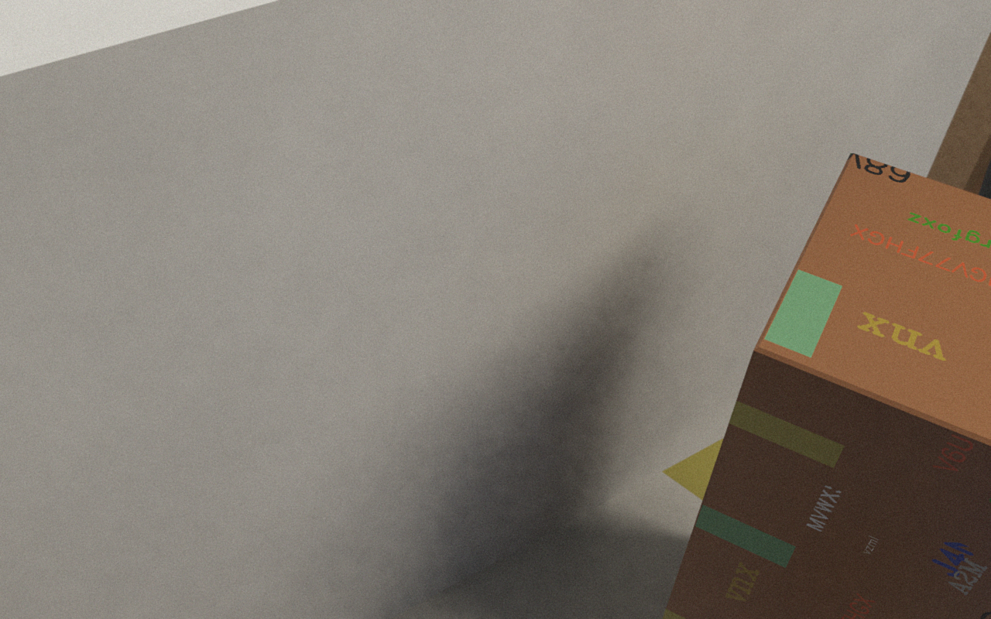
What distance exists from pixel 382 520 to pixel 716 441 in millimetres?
167

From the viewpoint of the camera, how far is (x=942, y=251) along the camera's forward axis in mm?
247

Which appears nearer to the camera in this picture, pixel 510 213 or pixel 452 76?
pixel 452 76

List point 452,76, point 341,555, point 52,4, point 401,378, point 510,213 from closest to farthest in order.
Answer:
point 52,4
point 452,76
point 510,213
point 401,378
point 341,555

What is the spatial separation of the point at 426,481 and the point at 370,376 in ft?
0.21

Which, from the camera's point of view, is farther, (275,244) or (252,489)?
(252,489)

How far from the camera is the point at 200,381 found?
0.810ft

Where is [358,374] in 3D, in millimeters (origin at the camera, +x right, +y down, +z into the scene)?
(-36, 17, 278)

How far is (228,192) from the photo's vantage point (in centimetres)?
21.5

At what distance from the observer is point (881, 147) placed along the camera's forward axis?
0.35 metres

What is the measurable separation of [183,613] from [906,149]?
27.5 cm

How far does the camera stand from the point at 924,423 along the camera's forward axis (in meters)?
0.21

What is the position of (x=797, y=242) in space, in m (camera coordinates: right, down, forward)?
(0.103, -0.023, 0.366)

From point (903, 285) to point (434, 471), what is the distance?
15.4 cm

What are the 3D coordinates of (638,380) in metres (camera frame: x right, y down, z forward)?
(0.049, 0.024, 0.368)

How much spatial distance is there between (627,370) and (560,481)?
5.4cm

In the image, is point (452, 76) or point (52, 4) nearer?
point (52, 4)

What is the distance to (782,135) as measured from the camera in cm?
31.6

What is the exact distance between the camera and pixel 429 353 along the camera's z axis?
0.29 metres

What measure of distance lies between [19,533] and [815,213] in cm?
25.8

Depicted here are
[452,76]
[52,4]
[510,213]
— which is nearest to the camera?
[52,4]

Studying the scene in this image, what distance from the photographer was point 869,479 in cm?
23.3

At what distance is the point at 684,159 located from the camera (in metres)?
0.30
